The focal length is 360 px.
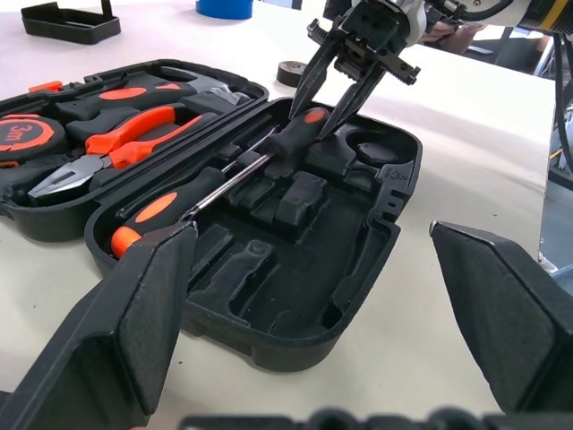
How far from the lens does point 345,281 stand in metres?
0.174

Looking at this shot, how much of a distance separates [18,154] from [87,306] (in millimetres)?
196

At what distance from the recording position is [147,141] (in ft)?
0.810

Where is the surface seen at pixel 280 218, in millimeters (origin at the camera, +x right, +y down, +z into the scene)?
(-4, 1, 210)

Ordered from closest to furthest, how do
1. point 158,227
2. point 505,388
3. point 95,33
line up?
point 505,388 < point 158,227 < point 95,33

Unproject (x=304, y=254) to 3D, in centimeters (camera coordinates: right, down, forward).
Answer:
(1.0, 2.2, 20.4)

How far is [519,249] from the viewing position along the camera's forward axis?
0.245 ft

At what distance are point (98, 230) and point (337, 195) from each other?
15.3 cm

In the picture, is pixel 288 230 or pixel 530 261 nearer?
pixel 530 261

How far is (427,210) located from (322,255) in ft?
0.357

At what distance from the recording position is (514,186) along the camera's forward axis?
316mm

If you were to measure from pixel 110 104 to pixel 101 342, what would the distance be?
0.261 meters

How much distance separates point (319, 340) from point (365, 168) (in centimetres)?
15.9

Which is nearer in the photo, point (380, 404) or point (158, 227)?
point (380, 404)

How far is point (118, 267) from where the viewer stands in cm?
7.1

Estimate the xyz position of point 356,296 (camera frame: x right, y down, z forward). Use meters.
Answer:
(0.030, 0.036, 0.158)

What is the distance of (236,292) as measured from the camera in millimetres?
159

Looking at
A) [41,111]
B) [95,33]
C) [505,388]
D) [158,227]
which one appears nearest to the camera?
[505,388]

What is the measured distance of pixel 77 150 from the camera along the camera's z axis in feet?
0.775

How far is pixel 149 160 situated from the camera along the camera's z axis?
218 mm

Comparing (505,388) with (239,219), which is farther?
(239,219)

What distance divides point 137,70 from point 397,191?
0.885ft

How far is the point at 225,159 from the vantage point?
0.244 meters
